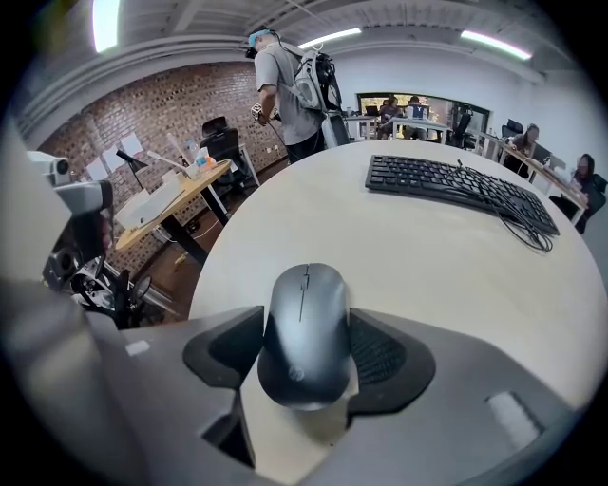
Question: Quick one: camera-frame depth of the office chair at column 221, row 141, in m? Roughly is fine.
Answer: roughly 1.40 m

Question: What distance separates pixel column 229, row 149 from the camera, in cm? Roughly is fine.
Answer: roughly 154 cm

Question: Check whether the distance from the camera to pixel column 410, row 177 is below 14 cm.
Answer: nope

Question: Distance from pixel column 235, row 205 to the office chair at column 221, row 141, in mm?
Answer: roughly 923 mm

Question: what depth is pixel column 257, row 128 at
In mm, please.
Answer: roughly 2438 mm

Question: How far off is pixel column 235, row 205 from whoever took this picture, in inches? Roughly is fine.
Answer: roughly 80 in

